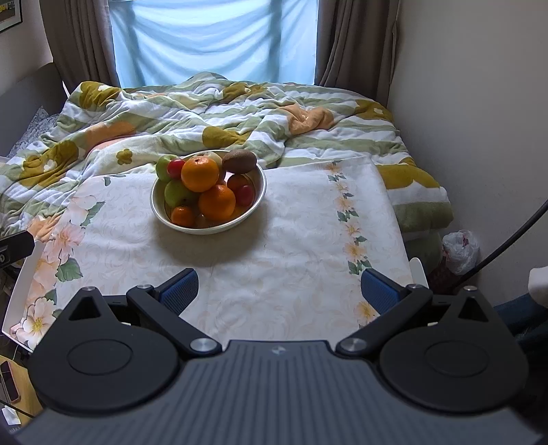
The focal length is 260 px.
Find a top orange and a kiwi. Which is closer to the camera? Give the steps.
Top orange: at (199, 174), depth ≈ 33.9 cm
Kiwi: at (239, 161), depth ≈ 39.3 cm
Depths: 33.9 < 39.3
Answer: top orange
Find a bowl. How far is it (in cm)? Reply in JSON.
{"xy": [208, 192], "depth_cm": 35.8}
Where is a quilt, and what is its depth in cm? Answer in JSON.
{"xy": [240, 113], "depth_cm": 98.6}
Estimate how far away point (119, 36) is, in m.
1.053
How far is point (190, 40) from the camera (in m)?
1.190
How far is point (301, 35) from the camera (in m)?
1.219
